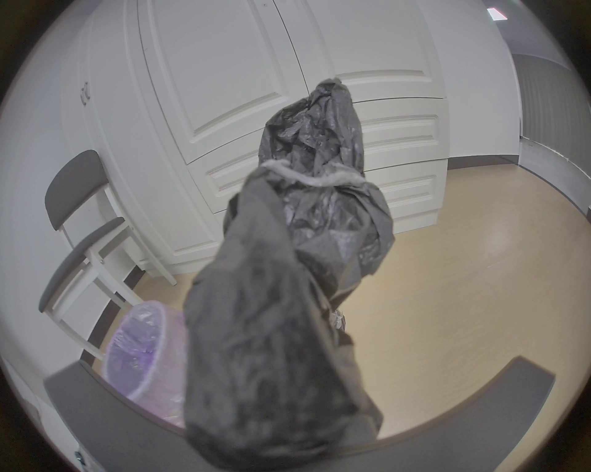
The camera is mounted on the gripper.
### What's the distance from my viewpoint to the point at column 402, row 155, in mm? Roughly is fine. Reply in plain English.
Looking through the camera, the point at column 402, row 155 is about 366 millimetres away.

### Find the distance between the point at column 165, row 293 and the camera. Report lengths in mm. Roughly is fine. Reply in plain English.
In this image, the depth of the point at column 165, row 293 is roughly 667 millimetres.

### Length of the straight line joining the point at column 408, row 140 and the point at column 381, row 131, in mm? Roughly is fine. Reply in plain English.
The distance of the point at column 408, row 140 from the point at column 381, row 131 is about 87 millimetres.

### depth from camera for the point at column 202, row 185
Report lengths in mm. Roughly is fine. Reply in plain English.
The depth at the point at column 202, row 185 is 450 millimetres.

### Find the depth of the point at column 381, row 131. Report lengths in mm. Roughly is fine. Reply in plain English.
The distance between the lens and the point at column 381, row 131 is 338 millimetres.

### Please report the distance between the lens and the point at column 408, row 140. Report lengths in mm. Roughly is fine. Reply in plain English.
The point at column 408, row 140 sits 339 millimetres from the camera.

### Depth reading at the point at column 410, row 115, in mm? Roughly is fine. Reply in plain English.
In this image, the depth of the point at column 410, row 115 is roughly 298 millimetres.

